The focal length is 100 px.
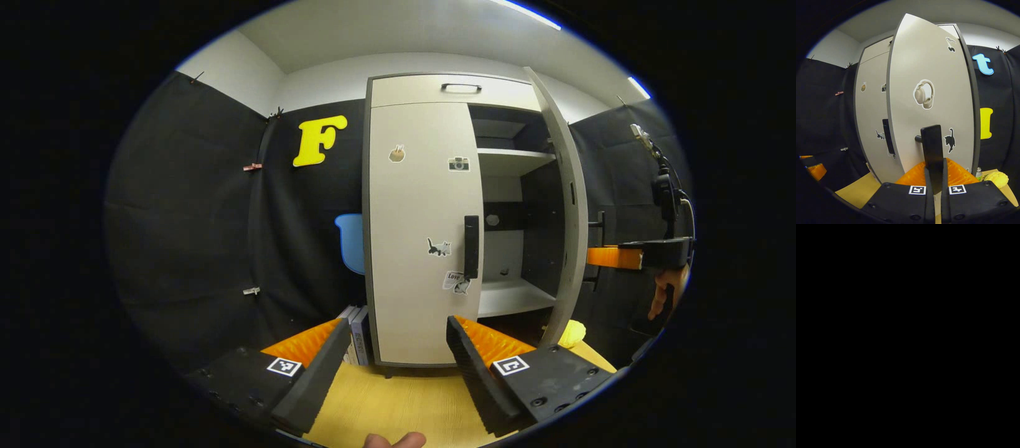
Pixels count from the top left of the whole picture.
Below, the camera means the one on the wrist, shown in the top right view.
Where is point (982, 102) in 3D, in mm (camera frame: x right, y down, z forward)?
(304, -50, 324)

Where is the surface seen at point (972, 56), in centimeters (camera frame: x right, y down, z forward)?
(28.3, -31.4, 33.6)

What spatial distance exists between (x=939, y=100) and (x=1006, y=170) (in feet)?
1.919

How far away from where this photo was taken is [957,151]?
0.133 m

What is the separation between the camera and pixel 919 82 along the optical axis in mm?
126

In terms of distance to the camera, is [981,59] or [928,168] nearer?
[928,168]

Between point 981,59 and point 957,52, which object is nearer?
point 957,52

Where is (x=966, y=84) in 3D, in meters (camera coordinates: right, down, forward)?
(0.089, -0.052, 0.132)

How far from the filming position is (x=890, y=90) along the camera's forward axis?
4.48 inches

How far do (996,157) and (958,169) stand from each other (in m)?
0.443

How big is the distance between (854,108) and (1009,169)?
73.7cm

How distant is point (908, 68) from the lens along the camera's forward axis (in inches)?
4.81

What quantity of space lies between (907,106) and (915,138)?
0.046m

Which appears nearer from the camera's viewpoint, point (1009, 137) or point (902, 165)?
point (902, 165)

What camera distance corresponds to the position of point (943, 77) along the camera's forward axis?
0.429 feet

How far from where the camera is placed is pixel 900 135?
115mm

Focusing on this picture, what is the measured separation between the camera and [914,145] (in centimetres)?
12.1

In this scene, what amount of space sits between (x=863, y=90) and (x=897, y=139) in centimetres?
19.6

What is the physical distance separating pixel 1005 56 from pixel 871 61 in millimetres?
644

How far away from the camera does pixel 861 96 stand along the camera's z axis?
247mm

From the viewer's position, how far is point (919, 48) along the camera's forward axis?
12.6 cm
